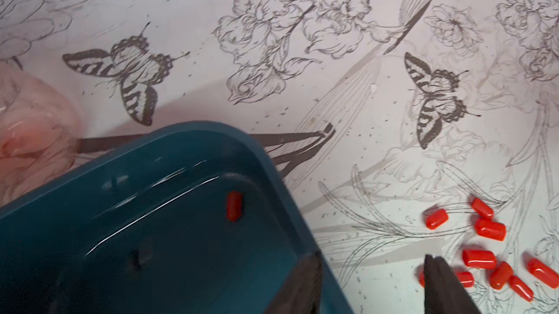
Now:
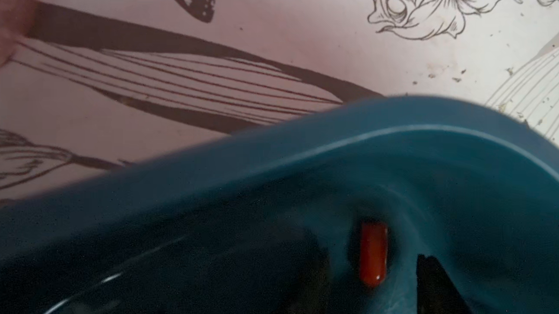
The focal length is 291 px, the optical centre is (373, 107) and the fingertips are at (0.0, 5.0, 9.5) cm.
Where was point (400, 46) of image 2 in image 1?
[247, 107]
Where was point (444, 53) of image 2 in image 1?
[274, 103]
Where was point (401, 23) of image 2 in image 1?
[247, 95]
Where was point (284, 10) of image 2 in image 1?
[185, 109]
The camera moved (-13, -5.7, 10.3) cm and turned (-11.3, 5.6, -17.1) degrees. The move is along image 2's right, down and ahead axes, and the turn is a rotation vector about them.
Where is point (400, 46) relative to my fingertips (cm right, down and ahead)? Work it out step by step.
In image 1: (247, 107)
Lens distortion: small
Corrected for the turn = (247, 107) rotated by (11.3, -5.6, 17.1) degrees = (222, 3)
Disparity in x = 222 − 400 = -178 px
Pixels from centre = 222 − 373 = -151 px
Depth = (focal length × move right − pixels from centre × move ahead) / disparity = (291 × (-13) − (-151) × 10.3) / (-178) = (-3783 − (-1555.3)) / (-178) = -2227.7 / (-178) = 12.5 cm
Right of the camera = (x − centre x) × depth / focal length = (400 − 373) × 12.5 / 291 = 1.2 cm
Down from the camera = (y − centre y) × depth / focal length = (46 − 107) × 12.5 / 291 = -2.6 cm
From the fingertips = (right, down, depth) − fingertips = (1.2, -2.6, 12.5) − (0.0, 5.0, 9.5) = (1.2, -7.6, 3.0) cm
Between the fingers? no
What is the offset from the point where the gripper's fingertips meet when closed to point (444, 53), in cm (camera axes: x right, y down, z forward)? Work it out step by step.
In image 1: (274, 103)
Lens distortion: small
Corrected for the turn = (274, 103) rotated by (11.3, -5.6, 17.1) degrees = (252, 8)
Disparity in x = 252 − 444 = -192 px
Pixels from centre = 252 − 373 = -121 px
Depth = (focal length × move right − pixels from centre × move ahead) / disparity = (291 × (-13) − (-121) × 10.3) / (-192) = (-3783 − (-1246.3)) / (-192) = -2536.7 / (-192) = 13.2 cm
Right of the camera ≈ 3.2 cm
Down from the camera ≈ -2.3 cm
From the fingertips = (right, down, depth) − fingertips = (3.2, -2.3, 13.2) − (0.0, 5.0, 9.5) = (3.2, -7.3, 3.7) cm
Between the fingers? no
